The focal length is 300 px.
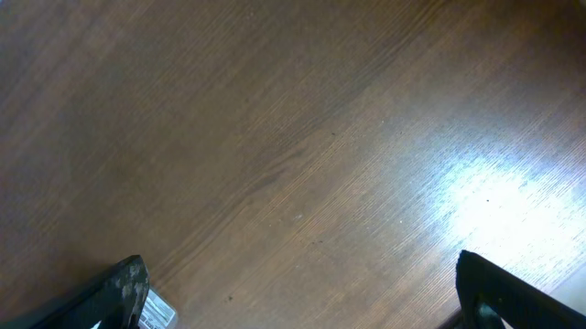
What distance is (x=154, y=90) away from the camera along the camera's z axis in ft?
1.290

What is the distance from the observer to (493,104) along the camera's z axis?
0.382 metres

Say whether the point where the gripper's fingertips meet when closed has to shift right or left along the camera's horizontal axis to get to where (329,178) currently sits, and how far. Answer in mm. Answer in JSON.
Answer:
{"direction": "right", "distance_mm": 52}

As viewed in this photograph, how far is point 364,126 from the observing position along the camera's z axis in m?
0.390

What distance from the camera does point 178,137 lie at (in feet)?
1.304

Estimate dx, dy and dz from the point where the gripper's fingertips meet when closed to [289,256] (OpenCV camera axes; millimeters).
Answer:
(-1, 93, 313)

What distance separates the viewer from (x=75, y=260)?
1.367 ft

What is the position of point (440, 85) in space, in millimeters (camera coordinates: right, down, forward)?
(195, -101, 382)

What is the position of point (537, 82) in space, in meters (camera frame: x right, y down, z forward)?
(0.317, -0.104, 0.378)

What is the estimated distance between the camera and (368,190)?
15.63 inches

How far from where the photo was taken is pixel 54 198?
0.410m

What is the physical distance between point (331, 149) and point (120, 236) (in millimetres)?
316

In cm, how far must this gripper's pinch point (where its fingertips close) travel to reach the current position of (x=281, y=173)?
30.4

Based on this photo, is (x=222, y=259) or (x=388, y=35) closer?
(x=388, y=35)

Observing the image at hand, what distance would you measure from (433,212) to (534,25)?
10.59 inches

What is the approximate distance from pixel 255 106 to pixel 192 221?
0.588 feet

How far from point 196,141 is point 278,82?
0.134 metres

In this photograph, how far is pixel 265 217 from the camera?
0.404m

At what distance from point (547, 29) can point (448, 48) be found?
12.4 centimetres

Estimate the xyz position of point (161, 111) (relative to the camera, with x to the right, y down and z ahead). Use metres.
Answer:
(-0.172, -0.070, 0.395)

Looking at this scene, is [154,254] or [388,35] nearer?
[388,35]

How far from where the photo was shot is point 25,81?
0.398 meters

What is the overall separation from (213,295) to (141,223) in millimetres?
143

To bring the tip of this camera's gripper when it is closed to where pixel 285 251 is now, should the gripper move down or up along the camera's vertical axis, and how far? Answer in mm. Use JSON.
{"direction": "down", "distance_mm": 86}
